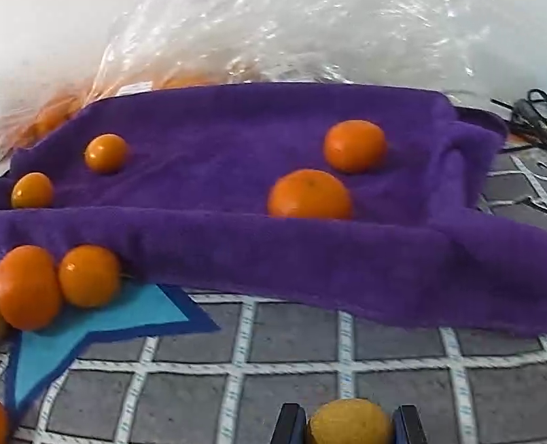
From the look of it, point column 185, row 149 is 33.0 centimetres from the camera.
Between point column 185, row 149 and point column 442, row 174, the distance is 20.3 centimetres.
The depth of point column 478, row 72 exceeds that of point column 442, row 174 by 16.9 centimetres.
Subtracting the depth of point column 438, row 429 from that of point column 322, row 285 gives 5.2 centimetres.
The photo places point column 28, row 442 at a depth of 13.4 centimetres.
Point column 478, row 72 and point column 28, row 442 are 46.1 centimetres apart.
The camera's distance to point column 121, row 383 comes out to 15.7 centimetres.
